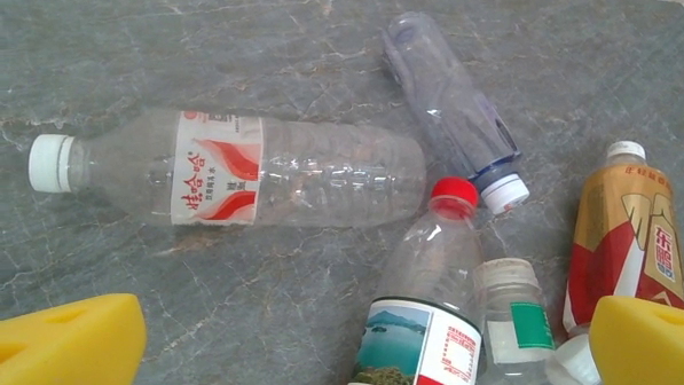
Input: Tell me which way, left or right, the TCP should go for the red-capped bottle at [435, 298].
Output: Right
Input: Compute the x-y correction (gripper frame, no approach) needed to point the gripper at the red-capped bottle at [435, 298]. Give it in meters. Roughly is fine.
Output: 0.04 m to the right and 0.11 m down
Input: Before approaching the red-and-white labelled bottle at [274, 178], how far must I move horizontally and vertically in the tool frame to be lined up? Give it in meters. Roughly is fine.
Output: 0.05 m to the left and 0.06 m down
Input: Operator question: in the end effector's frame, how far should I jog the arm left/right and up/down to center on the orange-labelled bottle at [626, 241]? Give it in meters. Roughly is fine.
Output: 0.18 m to the right and 0.12 m down
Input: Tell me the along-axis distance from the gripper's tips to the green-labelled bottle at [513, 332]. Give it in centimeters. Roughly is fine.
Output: 12 cm
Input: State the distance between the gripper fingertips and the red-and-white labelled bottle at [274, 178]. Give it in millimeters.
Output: 173 mm
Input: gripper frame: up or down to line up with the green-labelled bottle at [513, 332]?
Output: Down
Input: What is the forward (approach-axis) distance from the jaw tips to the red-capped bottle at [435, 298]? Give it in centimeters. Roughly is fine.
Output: 12 cm
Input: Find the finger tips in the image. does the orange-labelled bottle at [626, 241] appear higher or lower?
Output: Higher
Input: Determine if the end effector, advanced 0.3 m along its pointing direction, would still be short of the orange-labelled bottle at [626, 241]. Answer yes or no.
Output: No
